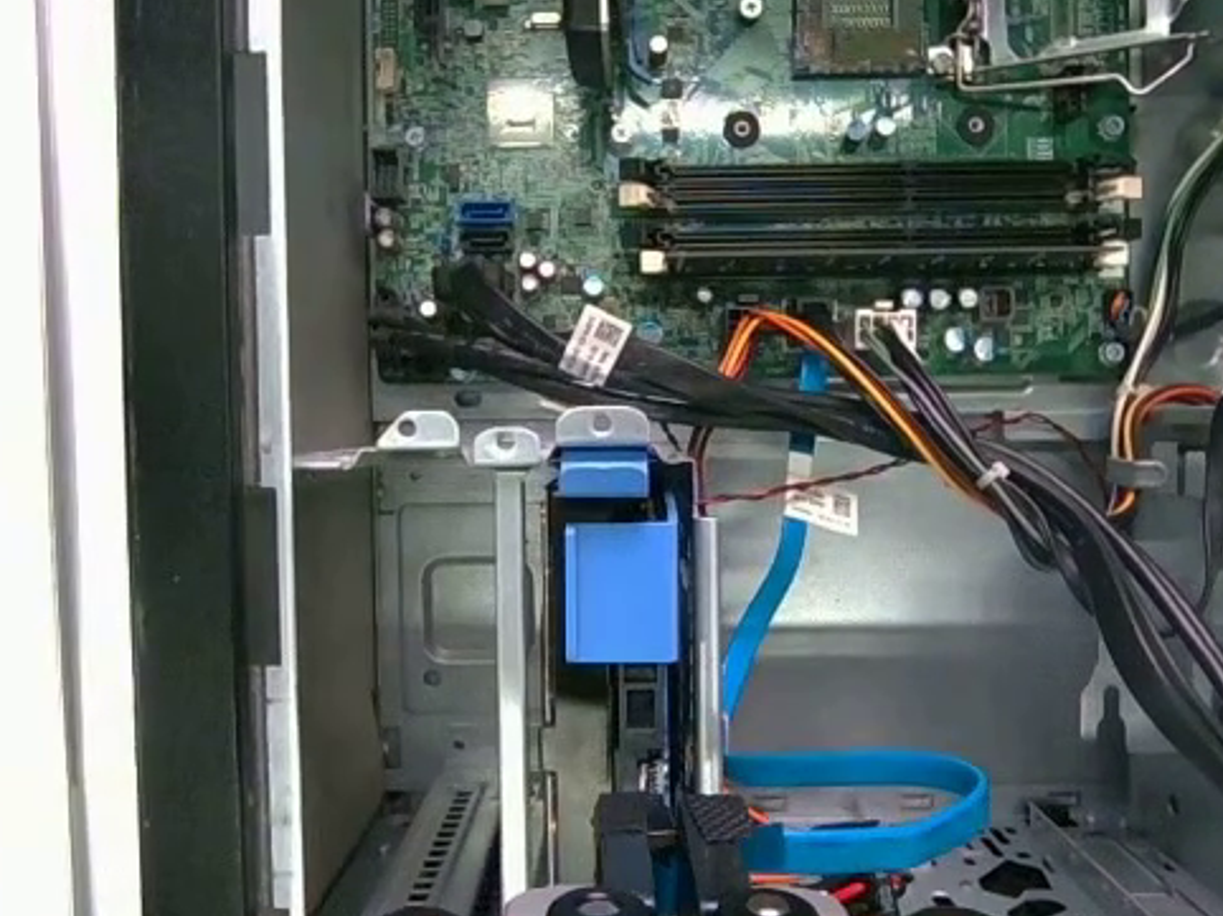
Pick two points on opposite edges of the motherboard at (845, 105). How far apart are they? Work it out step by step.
True size ≈ 24.5 cm
Endpoints: (371, 105), (1127, 105)
Apparent size = 1127 - 371 = 756 px
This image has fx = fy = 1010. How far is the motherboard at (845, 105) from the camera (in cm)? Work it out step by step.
Depth = focal length * true size / apparent size = 1010 * 24.5 / 756 = 32.7 cm
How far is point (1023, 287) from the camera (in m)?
0.324
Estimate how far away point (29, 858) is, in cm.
35.6
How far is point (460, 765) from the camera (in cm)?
34.2
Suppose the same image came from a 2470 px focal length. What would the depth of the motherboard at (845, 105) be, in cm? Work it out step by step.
Depth = focal length * true size / apparent size = 2470 * 24.5 / 756 = 80.0 cm
